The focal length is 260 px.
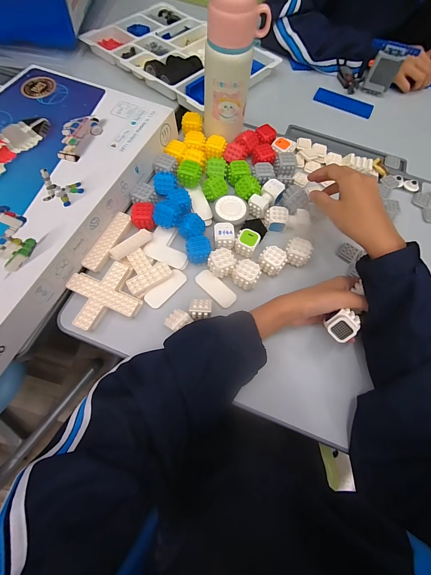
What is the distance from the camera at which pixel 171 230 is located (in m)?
0.41

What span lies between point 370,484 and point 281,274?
273 millimetres

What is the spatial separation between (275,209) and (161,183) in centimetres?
18.8

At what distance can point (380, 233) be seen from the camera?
0.30m

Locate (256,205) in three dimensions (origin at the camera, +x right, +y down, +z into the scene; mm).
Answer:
(66, -132, 422)

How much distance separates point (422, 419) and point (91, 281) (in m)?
0.42

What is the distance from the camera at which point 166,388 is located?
278 mm

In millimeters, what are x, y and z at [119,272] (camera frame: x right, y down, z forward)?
(-137, -22, 375)

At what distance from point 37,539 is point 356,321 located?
349 millimetres

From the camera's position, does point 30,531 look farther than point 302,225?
No

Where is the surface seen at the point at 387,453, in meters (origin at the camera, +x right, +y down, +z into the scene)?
(0.187, 0.180, 0.286)

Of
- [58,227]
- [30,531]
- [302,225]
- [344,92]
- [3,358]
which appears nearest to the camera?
[30,531]

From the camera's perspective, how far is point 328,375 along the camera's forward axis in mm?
356

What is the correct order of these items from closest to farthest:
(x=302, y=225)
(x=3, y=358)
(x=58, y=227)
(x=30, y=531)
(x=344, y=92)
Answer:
(x=30, y=531) → (x=3, y=358) → (x=58, y=227) → (x=302, y=225) → (x=344, y=92)

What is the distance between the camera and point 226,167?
451 millimetres

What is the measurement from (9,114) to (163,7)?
0.53 meters

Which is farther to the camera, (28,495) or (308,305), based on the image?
(308,305)

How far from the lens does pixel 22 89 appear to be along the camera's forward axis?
0.46m

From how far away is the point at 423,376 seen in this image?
0.893 feet

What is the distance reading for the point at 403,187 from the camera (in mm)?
495

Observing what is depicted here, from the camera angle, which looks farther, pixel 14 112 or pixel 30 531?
pixel 14 112

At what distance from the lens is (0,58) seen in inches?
22.91

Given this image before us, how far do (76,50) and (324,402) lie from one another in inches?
33.90
